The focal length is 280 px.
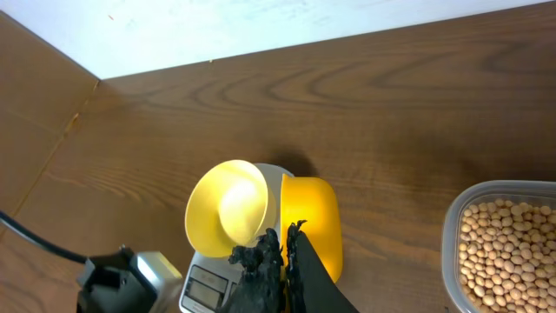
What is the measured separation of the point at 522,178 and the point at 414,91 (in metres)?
0.159

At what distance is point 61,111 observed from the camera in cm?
85.1

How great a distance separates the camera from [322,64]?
48.1cm

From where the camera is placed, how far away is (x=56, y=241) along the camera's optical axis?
0.617 metres

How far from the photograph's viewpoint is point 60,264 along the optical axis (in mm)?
572

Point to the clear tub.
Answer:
[499, 188]

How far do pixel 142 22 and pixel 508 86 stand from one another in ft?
2.168

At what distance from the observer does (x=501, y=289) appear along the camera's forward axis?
0.209 m

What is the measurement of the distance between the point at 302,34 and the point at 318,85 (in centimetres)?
11.4

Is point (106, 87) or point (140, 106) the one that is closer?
point (140, 106)

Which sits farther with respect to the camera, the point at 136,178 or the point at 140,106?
the point at 140,106

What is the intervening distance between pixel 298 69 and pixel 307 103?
0.085 m

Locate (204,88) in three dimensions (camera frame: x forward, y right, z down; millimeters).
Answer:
(620, -155, -147)

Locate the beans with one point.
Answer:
(509,252)

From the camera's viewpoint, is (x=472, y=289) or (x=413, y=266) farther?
(x=413, y=266)

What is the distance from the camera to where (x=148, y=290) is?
0.211m

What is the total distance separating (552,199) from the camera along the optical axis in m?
0.216

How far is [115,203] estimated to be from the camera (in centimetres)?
58.1

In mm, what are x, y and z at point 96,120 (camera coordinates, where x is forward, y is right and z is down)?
(806, -514, -99)
